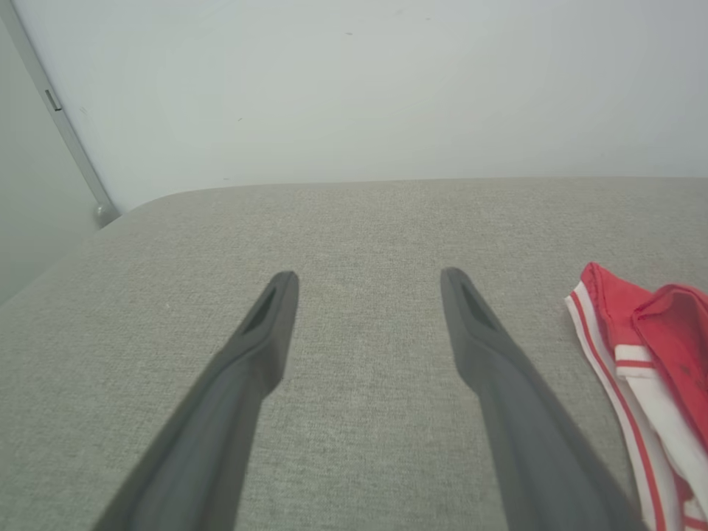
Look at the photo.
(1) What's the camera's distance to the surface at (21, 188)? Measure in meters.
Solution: Its depth is about 0.630 meters.
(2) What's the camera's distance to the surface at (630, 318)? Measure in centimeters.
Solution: Roughly 18.2 centimeters from the viewpoint.
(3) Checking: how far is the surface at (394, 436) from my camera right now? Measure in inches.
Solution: It's 7.4 inches away.
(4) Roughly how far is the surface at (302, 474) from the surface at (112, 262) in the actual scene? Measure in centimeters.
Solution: It comes to 30.1 centimeters.
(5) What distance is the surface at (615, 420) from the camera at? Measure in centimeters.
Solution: The depth is 17.5 centimeters.
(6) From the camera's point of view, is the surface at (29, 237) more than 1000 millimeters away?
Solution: Nope
